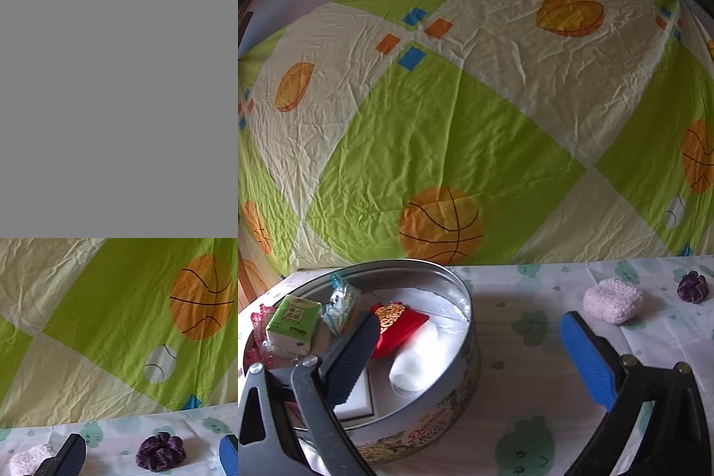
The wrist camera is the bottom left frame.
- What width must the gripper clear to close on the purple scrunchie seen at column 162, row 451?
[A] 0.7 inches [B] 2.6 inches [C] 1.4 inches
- [B]
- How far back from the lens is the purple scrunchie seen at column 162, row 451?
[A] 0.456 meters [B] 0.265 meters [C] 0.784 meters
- [B]
